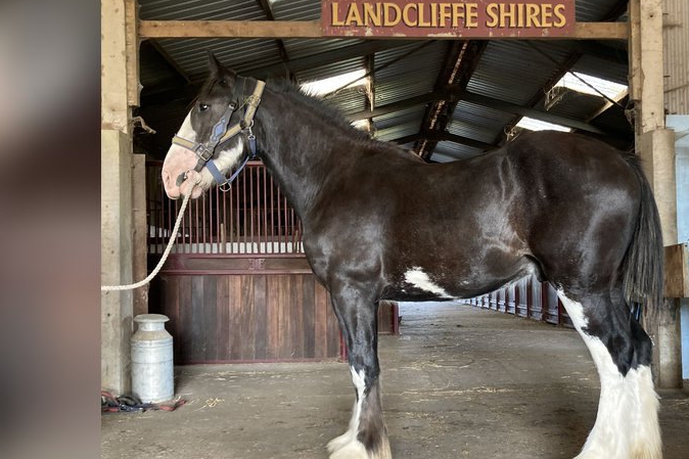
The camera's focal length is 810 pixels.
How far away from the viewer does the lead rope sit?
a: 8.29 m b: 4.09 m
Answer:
b
